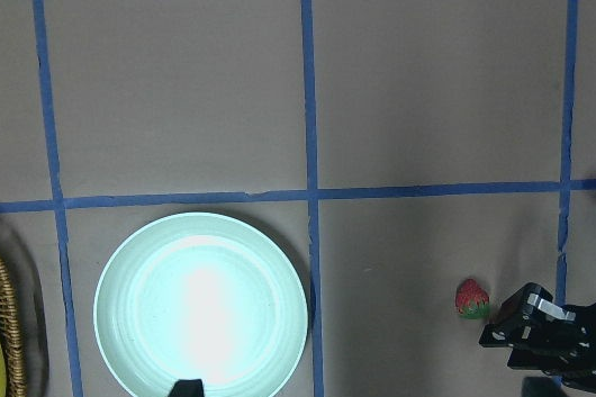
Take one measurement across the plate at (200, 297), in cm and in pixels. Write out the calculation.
Physical size ≈ 19.8 cm
Edge pixels: (95, 294), (306, 335)
Apparent size = √((306 − 95)² + (335 − 294)²) = 215 px
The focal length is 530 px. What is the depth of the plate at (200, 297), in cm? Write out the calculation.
Depth = focal length × physical size / apparent size = 530 × 19.8 / 215 = 48.8 cm
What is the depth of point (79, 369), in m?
0.51
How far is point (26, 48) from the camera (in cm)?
46.6
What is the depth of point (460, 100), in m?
0.48
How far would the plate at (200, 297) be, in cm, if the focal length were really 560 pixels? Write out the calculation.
Depth = focal length × physical size / apparent size = 560 × 19.8 / 215 = 51.6 cm
